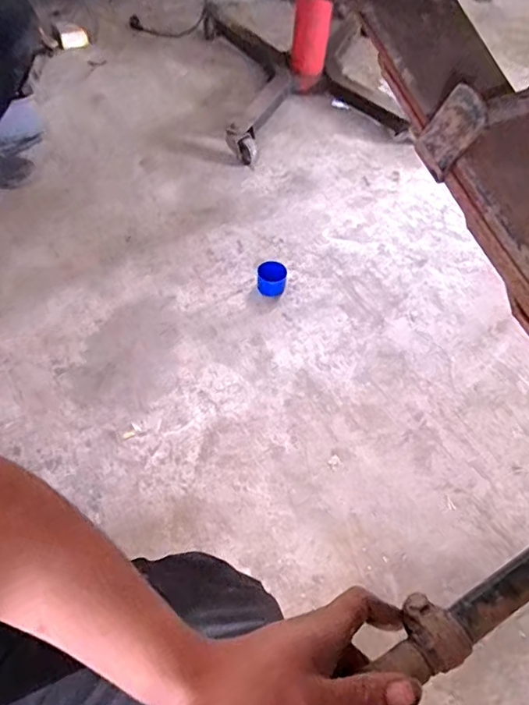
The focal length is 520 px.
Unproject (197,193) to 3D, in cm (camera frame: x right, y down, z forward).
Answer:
(-17.5, -41.3, 135.3)

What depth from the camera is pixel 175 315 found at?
1.09m

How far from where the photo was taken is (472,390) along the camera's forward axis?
1.02m

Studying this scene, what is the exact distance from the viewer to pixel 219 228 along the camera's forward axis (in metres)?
1.25

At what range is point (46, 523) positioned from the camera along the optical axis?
0.34 meters

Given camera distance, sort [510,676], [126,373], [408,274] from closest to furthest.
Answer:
[510,676] → [126,373] → [408,274]

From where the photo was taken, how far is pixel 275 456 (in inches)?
36.14

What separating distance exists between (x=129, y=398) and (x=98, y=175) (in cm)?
71.7

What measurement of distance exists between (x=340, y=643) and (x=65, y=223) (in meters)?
1.20

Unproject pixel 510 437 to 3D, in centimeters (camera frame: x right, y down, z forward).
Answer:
(45.5, 15.8, 96.3)

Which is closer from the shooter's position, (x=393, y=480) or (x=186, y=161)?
(x=393, y=480)

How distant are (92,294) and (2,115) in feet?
1.56

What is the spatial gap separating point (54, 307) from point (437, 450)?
0.82 metres

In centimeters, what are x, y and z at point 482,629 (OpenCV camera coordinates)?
(13.8, 17.5, 32.9)

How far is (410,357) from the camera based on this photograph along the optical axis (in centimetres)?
106.9

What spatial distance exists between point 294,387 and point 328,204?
0.58 meters

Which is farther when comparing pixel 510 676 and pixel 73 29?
pixel 73 29

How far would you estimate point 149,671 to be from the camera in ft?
0.98

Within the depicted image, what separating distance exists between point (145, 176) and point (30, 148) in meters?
0.32

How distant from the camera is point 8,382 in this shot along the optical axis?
0.99m

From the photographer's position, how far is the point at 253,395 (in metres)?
0.99

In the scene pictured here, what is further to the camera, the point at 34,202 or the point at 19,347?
the point at 34,202

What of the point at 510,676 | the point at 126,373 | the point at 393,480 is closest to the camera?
the point at 510,676
